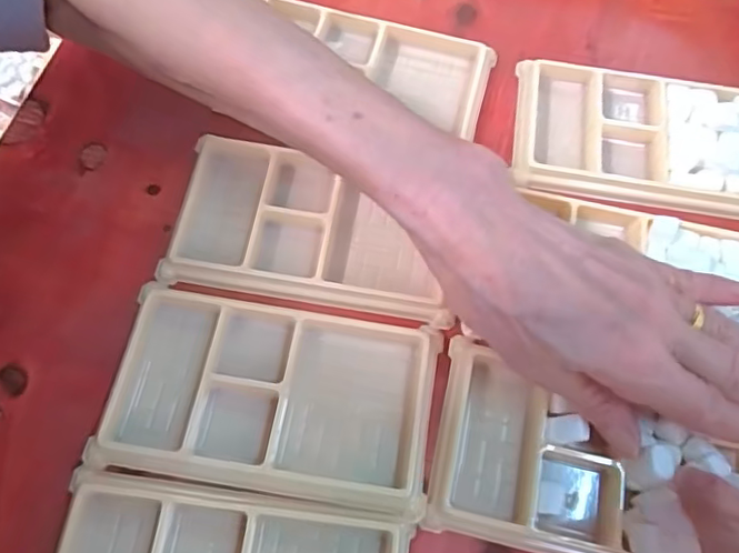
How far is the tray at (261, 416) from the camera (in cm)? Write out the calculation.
Opposite edges: (115, 375), (427, 430)
Actual size ≈ 13.3 cm
Size in the image = √((427 - 115)² + (430 - 375)²) = 317 px
Focal length ≈ 620 px
Distance from the camera = focal length · actual size / size in the image = 620 · 13.3 / 317 = 26.0 cm
